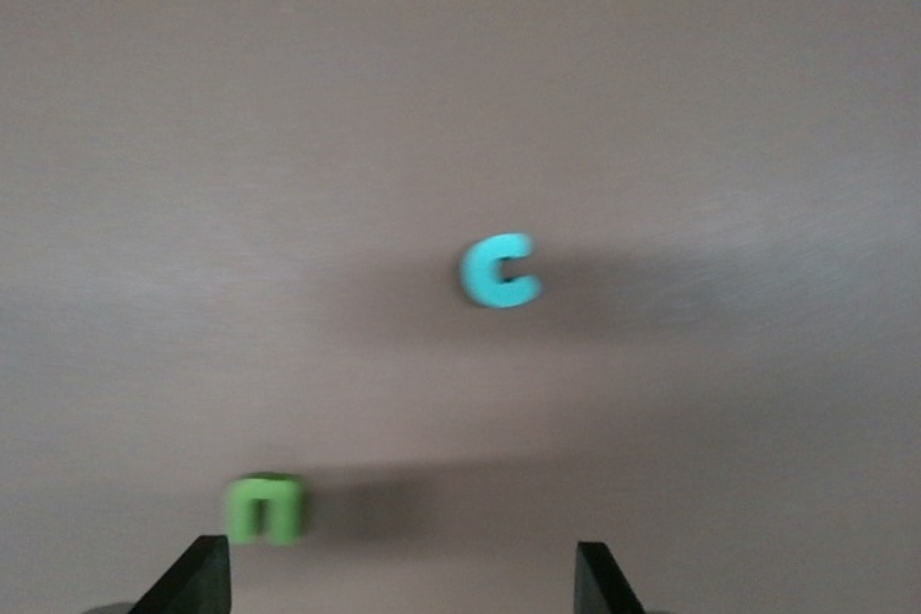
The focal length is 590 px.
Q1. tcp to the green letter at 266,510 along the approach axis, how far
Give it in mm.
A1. 49 millimetres.

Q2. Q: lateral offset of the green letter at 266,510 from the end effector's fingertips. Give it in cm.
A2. Left by 5.3 centimetres.

